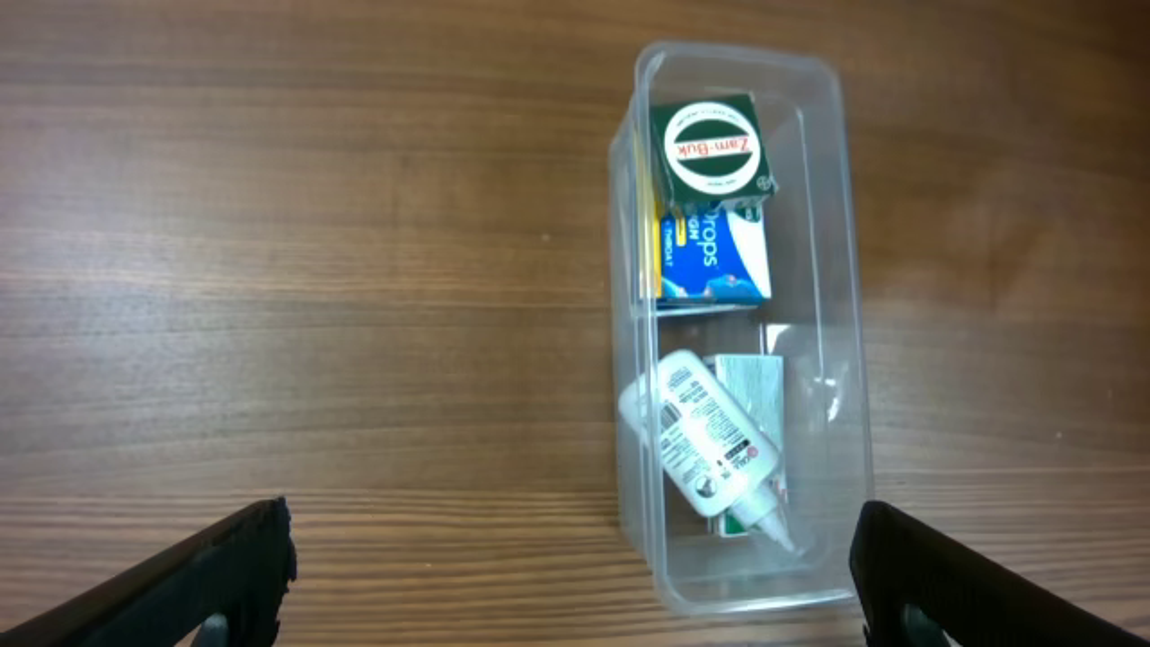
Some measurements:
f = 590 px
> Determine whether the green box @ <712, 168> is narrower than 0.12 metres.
Yep
